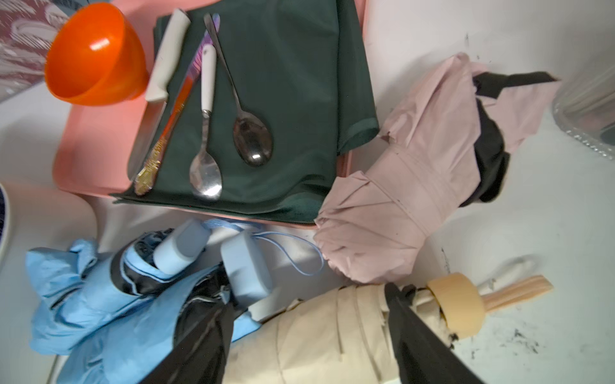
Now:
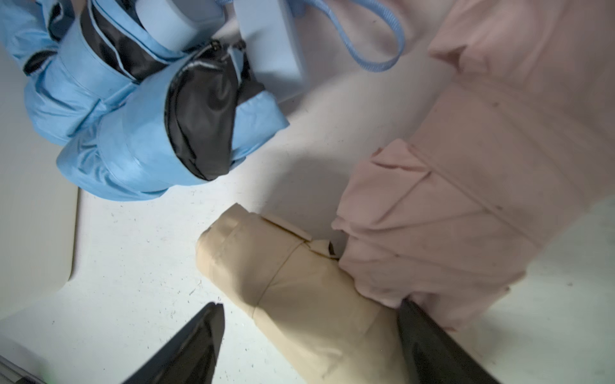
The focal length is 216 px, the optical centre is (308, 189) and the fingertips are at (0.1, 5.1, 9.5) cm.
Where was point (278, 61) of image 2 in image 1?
[250, 288]
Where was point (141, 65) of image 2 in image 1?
[149, 286]
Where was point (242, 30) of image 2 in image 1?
[227, 269]
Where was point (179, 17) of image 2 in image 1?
[180, 258]
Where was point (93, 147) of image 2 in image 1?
[98, 363]
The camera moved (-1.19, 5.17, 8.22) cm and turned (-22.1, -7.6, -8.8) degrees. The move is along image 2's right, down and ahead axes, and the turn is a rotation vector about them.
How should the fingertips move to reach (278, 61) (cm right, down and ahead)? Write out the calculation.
Same point in image 1: (250, 288)
Lens distortion: small, but non-square pixels can throw off triangulation
Depth ~ 9.9 cm
Right of the camera ~ -1.4 cm
Down from the camera ~ -5.5 cm
From the fingertips = (right, down, depth) - fingertips = (-1.4, -5.5, 9.9) - (0.1, 5.1, 9.5) = (-1.5, -10.6, 0.4) cm
Between the fingers? no
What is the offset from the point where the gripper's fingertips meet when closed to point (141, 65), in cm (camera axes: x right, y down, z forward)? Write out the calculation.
Same point in image 1: (149, 286)
Lens distortion: small, but non-square pixels can throw off triangulation
Depth ~ 13.2 cm
Right of the camera ~ -10.3 cm
Down from the camera ~ -7.1 cm
From the fingertips = (right, down, depth) - fingertips = (-10.3, -7.1, 13.2) - (0.1, 5.1, 9.5) = (-10.4, -12.2, 3.7) cm
Between the fingers? no
